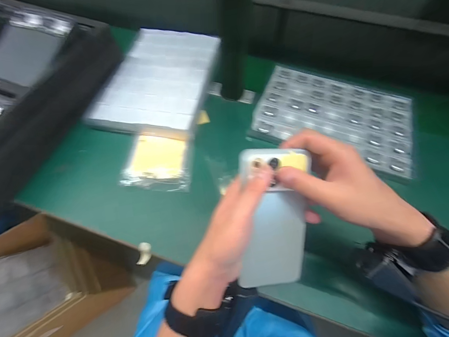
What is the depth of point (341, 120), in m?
0.44
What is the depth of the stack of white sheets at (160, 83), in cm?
47.6
